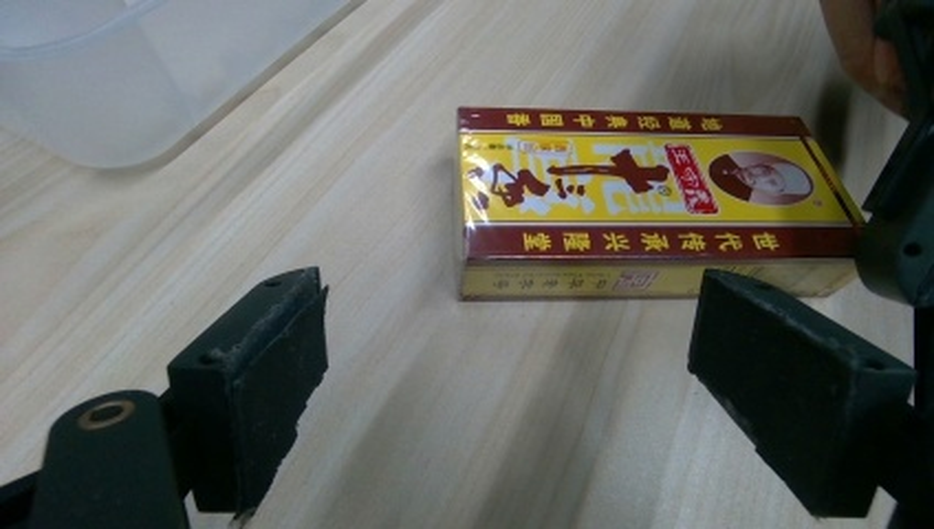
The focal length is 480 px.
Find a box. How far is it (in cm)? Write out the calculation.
Location: (613, 201)
Edge pixels: (459, 203), (853, 203)
Apparent size = 853 - 459 = 394 px
Actual size ≈ 11.9 cm
Distance = focal length * actual size / apparent size = 480 * 11.9 / 394 = 14.5 cm
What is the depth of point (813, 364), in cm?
6.8
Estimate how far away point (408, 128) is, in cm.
18.3
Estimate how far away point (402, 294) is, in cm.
14.6
